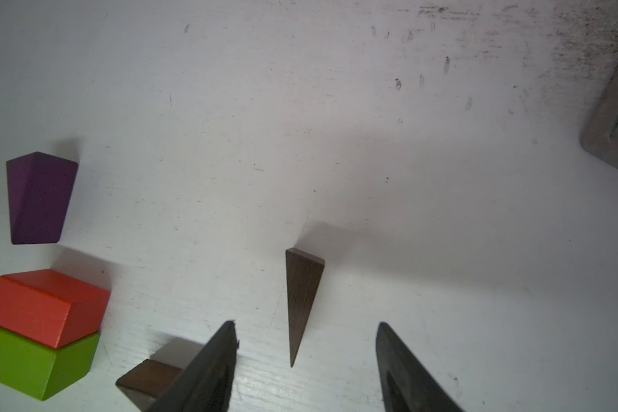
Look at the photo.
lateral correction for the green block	Left 172 millimeters
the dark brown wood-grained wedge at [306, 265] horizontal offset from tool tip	Right 3 millimeters
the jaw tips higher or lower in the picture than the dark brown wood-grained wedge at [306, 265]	Lower
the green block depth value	150 millimeters
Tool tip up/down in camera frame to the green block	Down
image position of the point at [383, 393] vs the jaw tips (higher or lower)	Lower
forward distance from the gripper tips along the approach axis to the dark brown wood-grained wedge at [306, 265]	51 millimeters
